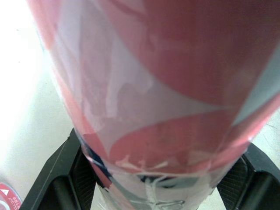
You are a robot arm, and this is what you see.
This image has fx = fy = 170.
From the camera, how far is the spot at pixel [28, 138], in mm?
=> 137mm
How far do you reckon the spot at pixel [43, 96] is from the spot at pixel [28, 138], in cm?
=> 3.5cm
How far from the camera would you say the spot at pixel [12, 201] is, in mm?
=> 122mm
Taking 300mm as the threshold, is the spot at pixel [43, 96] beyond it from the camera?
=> No
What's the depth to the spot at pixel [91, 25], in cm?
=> 5.3cm
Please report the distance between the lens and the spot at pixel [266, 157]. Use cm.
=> 6.4cm
